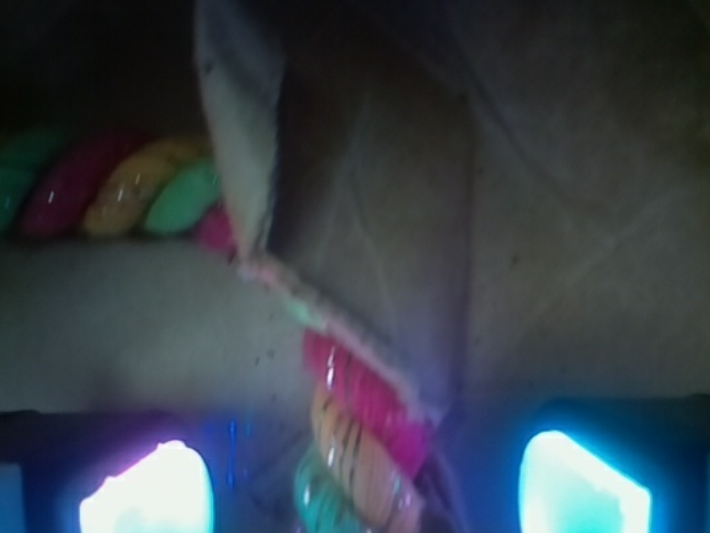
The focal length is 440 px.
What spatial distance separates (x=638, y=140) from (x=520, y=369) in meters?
0.045

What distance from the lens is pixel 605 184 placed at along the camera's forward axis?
0.076m

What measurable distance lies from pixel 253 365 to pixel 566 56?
0.078 meters

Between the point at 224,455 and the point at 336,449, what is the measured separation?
0.028m

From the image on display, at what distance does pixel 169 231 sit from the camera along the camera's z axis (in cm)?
7.3

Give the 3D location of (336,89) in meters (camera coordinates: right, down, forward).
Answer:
(-0.003, -0.030, 0.076)

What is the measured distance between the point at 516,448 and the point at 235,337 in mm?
53

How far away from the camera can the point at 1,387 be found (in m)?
0.077

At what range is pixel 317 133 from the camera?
0.249ft

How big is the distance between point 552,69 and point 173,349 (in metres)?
0.083

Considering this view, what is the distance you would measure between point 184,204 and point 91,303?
0.095ft

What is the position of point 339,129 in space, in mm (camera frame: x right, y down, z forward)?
(-3, -23, 76)

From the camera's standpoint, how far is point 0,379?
0.078 metres

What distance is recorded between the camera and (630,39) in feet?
0.249

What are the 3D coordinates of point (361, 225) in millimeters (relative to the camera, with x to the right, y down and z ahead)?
(1, -7, 76)

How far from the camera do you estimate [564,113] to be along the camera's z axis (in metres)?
0.076

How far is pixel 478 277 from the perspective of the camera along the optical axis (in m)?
0.076

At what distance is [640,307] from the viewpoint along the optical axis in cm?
7.4
